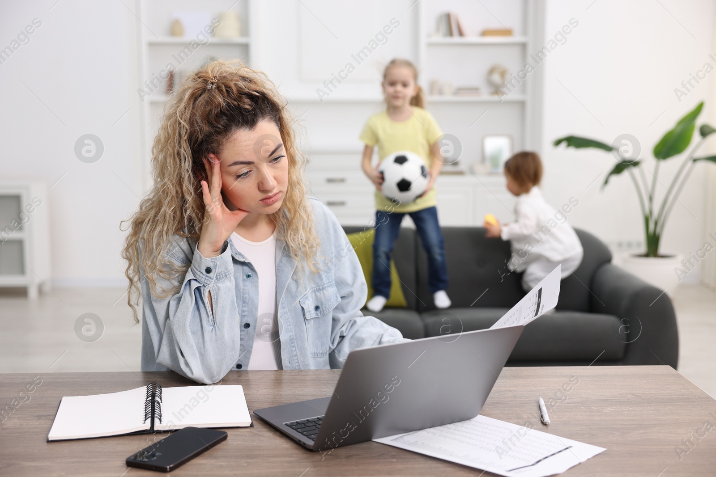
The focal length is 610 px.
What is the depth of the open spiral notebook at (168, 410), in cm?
90.6
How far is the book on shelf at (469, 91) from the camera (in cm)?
503.5
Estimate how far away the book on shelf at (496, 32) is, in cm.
496.5
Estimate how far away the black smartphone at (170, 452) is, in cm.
78.4
